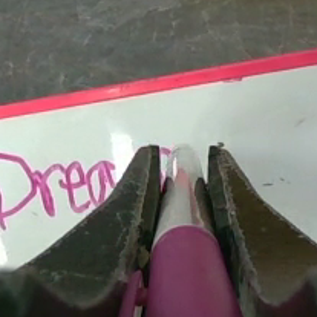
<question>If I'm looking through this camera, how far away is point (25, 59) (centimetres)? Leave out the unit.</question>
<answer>52.7</answer>
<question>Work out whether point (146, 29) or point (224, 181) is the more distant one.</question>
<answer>point (146, 29)</answer>
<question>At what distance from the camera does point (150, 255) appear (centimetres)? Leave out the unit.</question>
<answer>9.8</answer>
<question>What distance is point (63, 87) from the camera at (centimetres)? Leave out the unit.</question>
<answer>49.6</answer>
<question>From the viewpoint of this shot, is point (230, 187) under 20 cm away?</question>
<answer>Yes.</answer>
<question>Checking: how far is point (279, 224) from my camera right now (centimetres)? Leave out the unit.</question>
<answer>9.9</answer>
